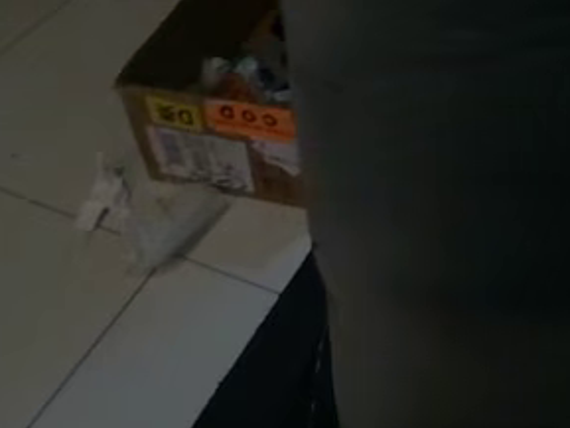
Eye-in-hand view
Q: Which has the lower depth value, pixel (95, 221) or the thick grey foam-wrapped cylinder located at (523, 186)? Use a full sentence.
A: Weighing pixel (95, 221) against the thick grey foam-wrapped cylinder located at (523, 186) for camera distance, the nearer is the thick grey foam-wrapped cylinder located at (523, 186).
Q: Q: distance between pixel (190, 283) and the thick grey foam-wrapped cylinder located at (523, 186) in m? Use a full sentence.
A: The distance of pixel (190, 283) from the thick grey foam-wrapped cylinder located at (523, 186) is about 1.047 m.
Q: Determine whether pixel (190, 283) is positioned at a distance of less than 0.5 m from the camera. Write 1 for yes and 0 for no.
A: 0
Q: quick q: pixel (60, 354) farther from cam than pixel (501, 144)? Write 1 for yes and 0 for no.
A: 1
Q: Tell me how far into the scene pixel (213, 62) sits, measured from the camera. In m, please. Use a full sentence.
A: Pixel (213, 62) is at a depth of 1.265 m.
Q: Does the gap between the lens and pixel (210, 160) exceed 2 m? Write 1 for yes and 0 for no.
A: 0
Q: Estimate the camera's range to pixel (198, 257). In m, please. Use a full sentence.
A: The distance from the camera to pixel (198, 257) is 1.123 m.
